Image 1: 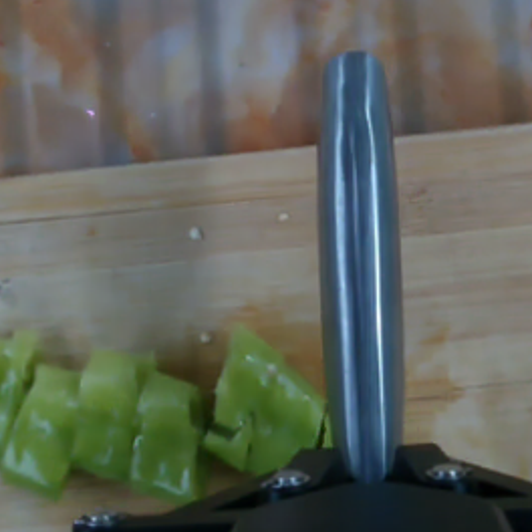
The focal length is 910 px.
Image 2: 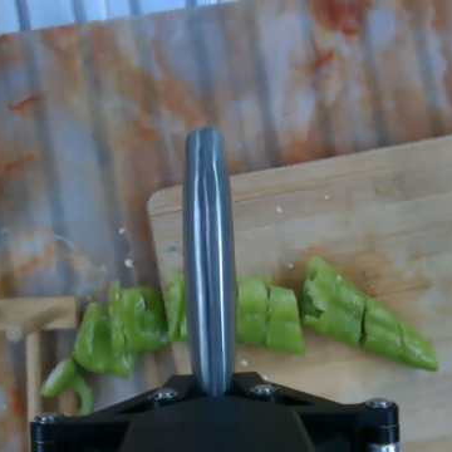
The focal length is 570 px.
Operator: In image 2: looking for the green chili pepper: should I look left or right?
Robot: left
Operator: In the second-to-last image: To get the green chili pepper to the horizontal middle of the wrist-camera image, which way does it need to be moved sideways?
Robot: right
